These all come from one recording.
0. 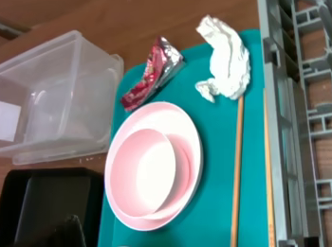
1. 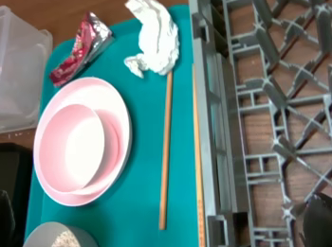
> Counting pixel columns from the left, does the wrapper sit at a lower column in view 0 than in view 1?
no
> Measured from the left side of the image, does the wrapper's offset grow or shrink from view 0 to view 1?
shrink
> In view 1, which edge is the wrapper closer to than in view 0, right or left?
left
